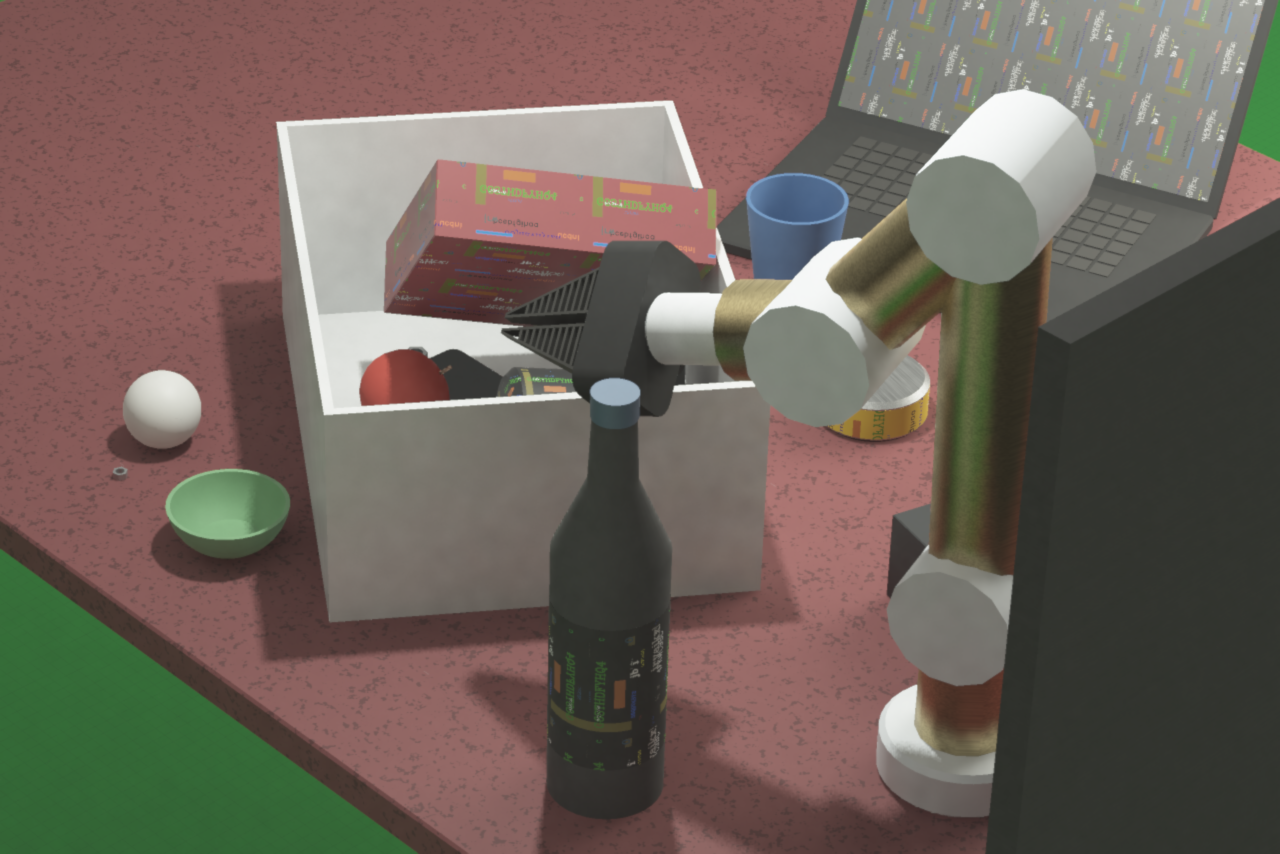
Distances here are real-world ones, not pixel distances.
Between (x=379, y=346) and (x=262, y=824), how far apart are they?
992 millimetres

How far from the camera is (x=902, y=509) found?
266.2cm

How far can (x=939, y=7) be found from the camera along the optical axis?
10.141 feet

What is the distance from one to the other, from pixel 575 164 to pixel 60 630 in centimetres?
132.5

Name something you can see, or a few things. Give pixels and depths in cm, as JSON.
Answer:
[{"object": "bowl", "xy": [228, 512], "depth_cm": 262.4}, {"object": "box", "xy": [526, 236], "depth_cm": 256.3}]

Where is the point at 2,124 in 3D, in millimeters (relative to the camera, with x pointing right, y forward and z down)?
(-534, 3099, -253)

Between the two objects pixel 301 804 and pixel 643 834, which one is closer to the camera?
pixel 643 834

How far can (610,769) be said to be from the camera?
2341mm

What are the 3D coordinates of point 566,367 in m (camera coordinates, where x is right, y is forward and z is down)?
(-0.047, 2.359, -0.038)

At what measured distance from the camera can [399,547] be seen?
2.506 meters

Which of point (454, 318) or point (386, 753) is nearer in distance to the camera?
point (386, 753)

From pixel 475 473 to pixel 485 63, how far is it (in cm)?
80.8

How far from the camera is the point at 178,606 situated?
2.541m

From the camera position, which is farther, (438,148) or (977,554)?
(438,148)

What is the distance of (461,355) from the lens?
9.176 feet

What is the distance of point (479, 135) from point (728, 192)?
1.027 ft

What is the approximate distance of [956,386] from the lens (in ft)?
7.310

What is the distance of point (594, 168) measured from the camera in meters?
2.823
